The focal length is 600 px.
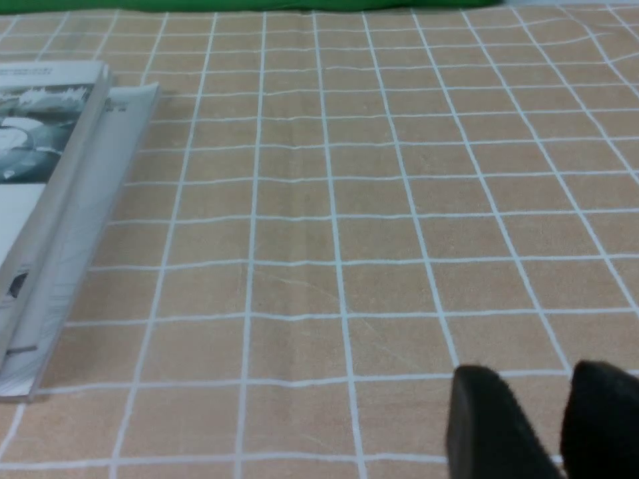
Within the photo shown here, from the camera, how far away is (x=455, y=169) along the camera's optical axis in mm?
445

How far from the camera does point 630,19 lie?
0.67 meters

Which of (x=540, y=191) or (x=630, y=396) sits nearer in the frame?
(x=630, y=396)

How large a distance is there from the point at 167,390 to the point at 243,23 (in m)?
0.48

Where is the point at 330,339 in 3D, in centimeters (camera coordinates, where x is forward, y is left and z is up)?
(31.7, -0.6, -5.3)

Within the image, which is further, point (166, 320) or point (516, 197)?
point (516, 197)

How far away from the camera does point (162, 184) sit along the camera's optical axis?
0.42 meters

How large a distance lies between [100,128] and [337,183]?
195 millimetres

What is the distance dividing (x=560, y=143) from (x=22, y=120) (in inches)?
15.53

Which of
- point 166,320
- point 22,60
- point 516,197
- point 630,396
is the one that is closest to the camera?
point 630,396

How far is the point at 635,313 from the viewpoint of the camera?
1.109 ft

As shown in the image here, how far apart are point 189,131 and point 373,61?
20.8cm

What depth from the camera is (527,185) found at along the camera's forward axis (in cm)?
43.0

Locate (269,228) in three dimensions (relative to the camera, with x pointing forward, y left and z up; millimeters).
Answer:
(387, 32, 7)

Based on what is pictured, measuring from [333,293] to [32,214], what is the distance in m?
0.17

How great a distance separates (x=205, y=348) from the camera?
31.0 centimetres

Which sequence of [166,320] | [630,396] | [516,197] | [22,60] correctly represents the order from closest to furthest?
[630,396] → [166,320] → [516,197] → [22,60]

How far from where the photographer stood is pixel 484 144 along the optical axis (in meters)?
0.47

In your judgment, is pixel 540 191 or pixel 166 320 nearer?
pixel 166 320

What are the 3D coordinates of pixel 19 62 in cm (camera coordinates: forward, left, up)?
(58.0, 29.1, 17.2)

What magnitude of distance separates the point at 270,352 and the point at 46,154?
0.641 feet

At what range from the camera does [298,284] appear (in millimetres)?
348

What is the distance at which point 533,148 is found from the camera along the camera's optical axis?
47.0 centimetres
